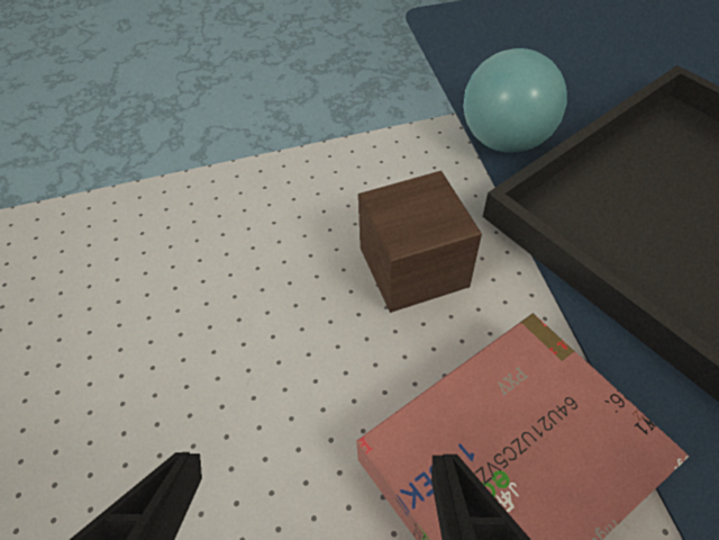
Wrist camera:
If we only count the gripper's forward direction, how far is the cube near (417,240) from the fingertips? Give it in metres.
About 0.144 m
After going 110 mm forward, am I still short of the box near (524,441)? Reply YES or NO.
NO
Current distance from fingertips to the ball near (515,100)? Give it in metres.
About 0.242 m
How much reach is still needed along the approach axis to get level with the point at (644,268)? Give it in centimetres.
About 17.6 cm
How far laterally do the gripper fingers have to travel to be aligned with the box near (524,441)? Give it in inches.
Right 2.8 in
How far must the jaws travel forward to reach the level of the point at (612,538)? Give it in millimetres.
About 82 mm
